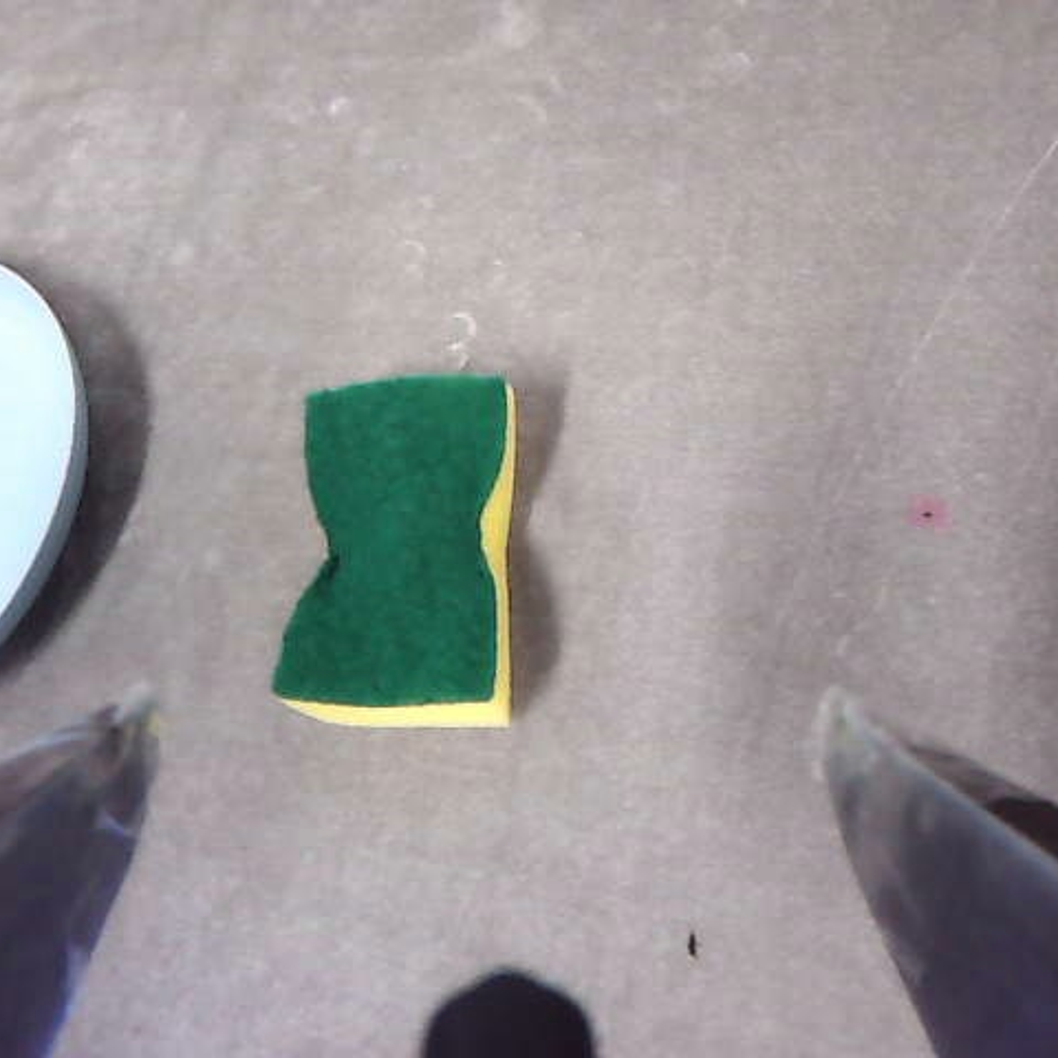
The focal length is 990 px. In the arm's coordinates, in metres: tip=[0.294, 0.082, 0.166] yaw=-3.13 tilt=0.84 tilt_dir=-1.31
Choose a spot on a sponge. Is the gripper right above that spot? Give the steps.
Sponge: pixel (400, 627)
Where the gripper would land: (640, 858)
Error right in the picture ≈ -0.059 m
Error up in the picture ≈ 0.059 m
Picture right, in the arm's axes = (cos(yaw), sin(yaw)) = (cos(-3.13), sin(-3.13)) = (-1.000, -0.012)
Picture up, in the arm's axes = (-sin(yaw), cos(yaw)) = (0.012, -1.000)
Move = error right × picture right + error up × picture up = -0.059 × (-1.000, -0.012) + 0.059 × (0.012, -1.000) = (0.060, -0.058) m
Target = tip + move = (0.294, 0.082) + (0.060, -0.058) = (0.354, 0.024) m
Distance to move = √(0.060² + (-0.058)²) = 0.083 m
Lined up (within 0.02 m)? 0.083 ≥ 0.02, so no
